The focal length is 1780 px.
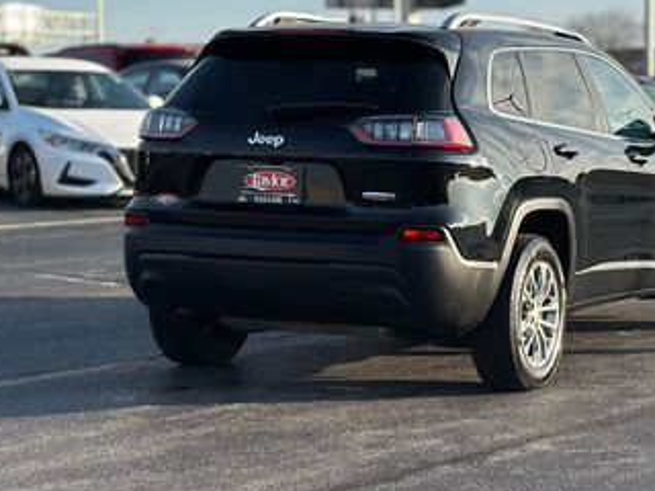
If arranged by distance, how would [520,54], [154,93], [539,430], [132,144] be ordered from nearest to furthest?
[539,430] → [520,54] → [132,144] → [154,93]

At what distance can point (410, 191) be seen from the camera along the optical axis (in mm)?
7347

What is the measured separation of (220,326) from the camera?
838cm

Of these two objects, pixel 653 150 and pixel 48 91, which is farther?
pixel 48 91

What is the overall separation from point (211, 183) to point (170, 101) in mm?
506

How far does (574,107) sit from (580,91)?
165 millimetres

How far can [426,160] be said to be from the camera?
24.0 feet

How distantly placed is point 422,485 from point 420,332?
1.46 meters

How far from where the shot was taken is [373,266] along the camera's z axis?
24.1 feet

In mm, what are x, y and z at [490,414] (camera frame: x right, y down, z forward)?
(671, 698, 7348)

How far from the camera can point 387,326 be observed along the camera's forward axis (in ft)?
24.5

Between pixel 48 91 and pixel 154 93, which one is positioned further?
pixel 154 93

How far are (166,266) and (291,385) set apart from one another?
826mm

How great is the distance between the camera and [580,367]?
859cm

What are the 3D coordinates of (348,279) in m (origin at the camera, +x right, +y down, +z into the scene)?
(0.09, 0.14, 7.36)

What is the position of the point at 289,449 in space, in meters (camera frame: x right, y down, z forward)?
(-0.14, 0.76, 6.69)

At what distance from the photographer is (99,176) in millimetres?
18418

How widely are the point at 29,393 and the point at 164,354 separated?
0.97 m

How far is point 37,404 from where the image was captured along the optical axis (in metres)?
7.63

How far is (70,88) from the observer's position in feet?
64.5

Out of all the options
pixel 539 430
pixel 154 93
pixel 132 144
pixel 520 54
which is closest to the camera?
pixel 539 430

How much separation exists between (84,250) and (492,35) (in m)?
6.61

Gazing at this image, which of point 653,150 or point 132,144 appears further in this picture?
point 132,144
